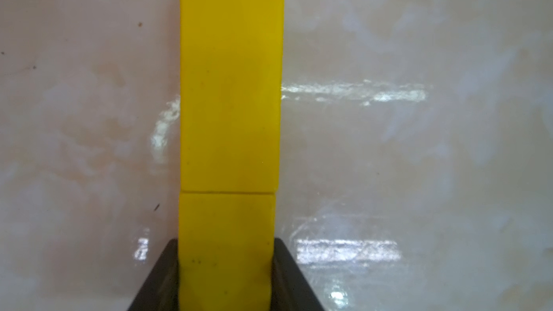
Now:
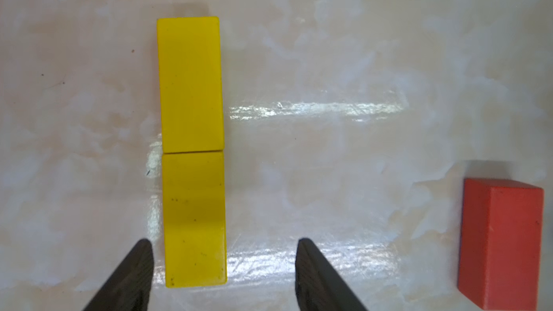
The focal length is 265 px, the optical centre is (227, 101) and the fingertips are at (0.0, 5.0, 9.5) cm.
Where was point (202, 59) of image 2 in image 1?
[255, 45]
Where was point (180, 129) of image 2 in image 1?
[211, 156]
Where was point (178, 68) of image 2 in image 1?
[213, 59]
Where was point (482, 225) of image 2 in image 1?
out of view
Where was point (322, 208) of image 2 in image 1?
[406, 274]
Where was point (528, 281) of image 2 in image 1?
out of view
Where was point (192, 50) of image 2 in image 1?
[238, 30]
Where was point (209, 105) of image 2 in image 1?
[258, 124]
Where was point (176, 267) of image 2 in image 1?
out of view
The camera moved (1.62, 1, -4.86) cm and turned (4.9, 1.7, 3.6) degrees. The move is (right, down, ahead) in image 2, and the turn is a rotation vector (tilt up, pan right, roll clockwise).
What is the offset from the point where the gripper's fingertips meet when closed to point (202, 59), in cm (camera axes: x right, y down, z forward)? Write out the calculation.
In image 1: (255, 45)
Lens distortion: small
Without the rotation = (255, 45) rotated by (-4.9, -1.7, -3.6) degrees = (244, 67)
Shift in x = 244 - 202 = 42 px
Pixels from centre = 244 - 227 = 17 px
Depth = (focal length * move right - pixels from centre * move ahead) / shift = (265 * 1.62 - 17 * (-4.86)) / 42 = (429.3 - (-82.62)) / 42 = 511.92 / 42 = 12.2 cm
Right of the camera = (x - centre x) * depth / focal length = (202 - 227) * 12.2 / 265 = -1.2 cm
Down from the camera = (y - centre y) * depth / focal length = (59 - 101) * 12.2 / 265 = -1.9 cm
From the fingertips = (right, down, depth) - fingertips = (-1.2, -1.9, 12.2) - (0.0, 5.0, 9.5) = (-1.2, -6.9, 2.7) cm
Between the fingers? no
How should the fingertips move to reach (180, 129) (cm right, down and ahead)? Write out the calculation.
In image 1: (211, 156)
Lens distortion: small
Without the rotation = (211, 156) rotated by (-4.9, -1.7, -3.6) degrees = (207, 181)
Shift in y = 181 - 129 = 52 px
Pixels from centre = 181 - 101 = 80 px
Depth = (focal length * move down - pixels from centre * move ahead) / shift = (265 * 1 - 80 * (-4.86)) / 52 = (265 - (-388.8)) / 52 = 653.8 / 52 = 12.6 cm
Right of the camera = (x - centre x) * depth / focal length = (180 - 227) * 12.6 / 265 = -2.2 cm
Down from the camera = (y - centre y) * depth / focal length = (129 - 101) * 12.6 / 265 = 1.3 cm
From the fingertips = (right, down, depth) - fingertips = (-2.2, 1.3, 12.6) - (0.0, 5.0, 9.5) = (-2.2, -3.7, 3.1) cm
Between the fingers? no
